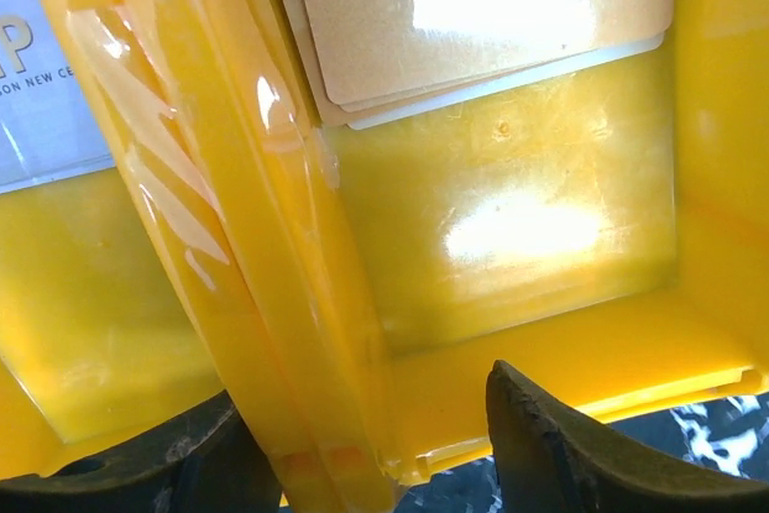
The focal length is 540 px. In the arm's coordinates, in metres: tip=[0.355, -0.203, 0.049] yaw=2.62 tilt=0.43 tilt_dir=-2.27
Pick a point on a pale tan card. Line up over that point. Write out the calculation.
Pale tan card: at (397, 46)
Spot straight below the gripper: (388, 365)
Gap right in the picture ≈ 0.003 m
Gap up in the picture ≈ 0.080 m
Picture right, in the arm's axes = (cos(yaw), sin(yaw)) = (cos(2.62), sin(2.62)) = (-0.867, 0.498)
Picture up, in the arm's axes = (-sin(yaw), cos(yaw)) = (-0.498, -0.867)
Move = gap right × picture right + gap up × picture up = 0.003 × (-0.867, 0.498) + 0.080 × (-0.498, -0.867) = (-0.042, -0.068) m
Goal = tip + move = (0.355, -0.203) + (-0.042, -0.068) = (0.313, -0.271) m
Distance to move = √((-0.042)² + (-0.068)²) = 0.080 m
Lined up before moving (within 0.02 m)? 0.080 ≥ 0.02, so no
